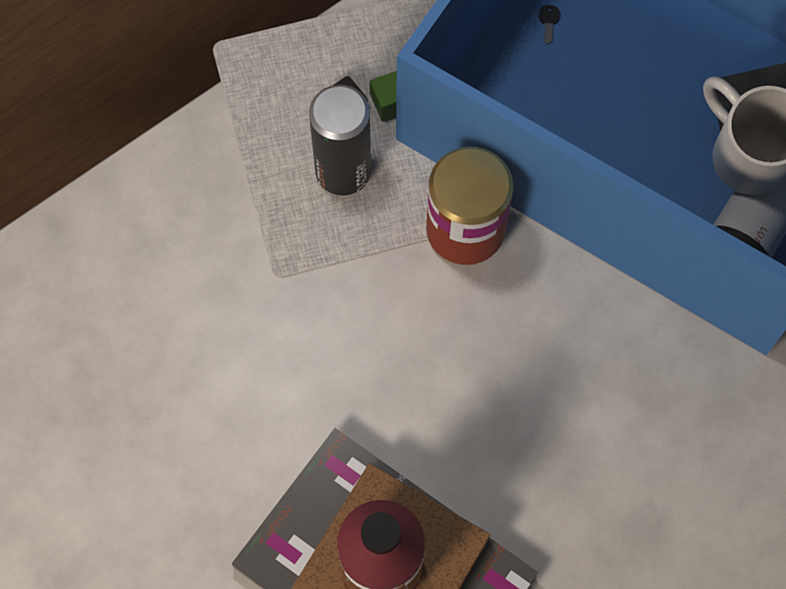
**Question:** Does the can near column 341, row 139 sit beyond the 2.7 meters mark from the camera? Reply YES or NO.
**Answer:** NO.

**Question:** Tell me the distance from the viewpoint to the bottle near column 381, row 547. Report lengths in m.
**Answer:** 1.21 meters or so.

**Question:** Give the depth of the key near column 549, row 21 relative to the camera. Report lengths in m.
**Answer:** 1.57 meters, roughly.

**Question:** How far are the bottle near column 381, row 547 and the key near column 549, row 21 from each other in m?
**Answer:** My estimate is 0.60 meters.

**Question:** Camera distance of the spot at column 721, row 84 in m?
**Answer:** It's about 1.38 meters away.

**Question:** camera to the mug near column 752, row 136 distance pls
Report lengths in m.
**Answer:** Approximately 1.46 meters.

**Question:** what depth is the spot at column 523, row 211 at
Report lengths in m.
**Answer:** I'd estimate 1.50 meters.

